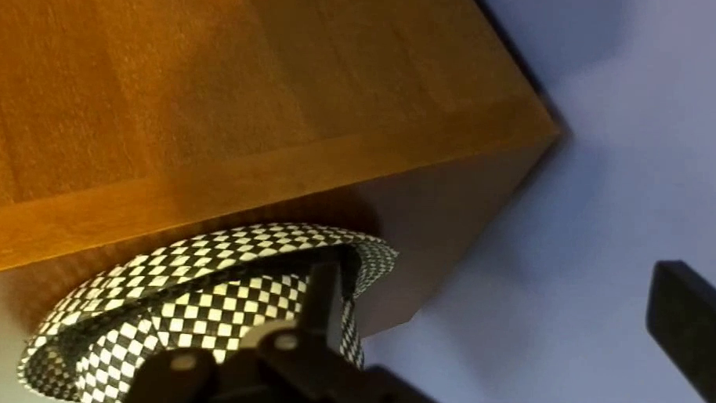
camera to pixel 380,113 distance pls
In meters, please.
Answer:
roughly 0.351 meters
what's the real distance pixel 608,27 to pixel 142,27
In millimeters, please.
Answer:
roughly 273 millimeters
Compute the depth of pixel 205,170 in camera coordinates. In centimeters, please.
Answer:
roughly 30.7 centimeters
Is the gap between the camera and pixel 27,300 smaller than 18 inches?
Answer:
yes
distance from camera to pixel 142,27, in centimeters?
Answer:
roughly 35.3 centimeters
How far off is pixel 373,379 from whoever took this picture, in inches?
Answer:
roughly 3.7 inches
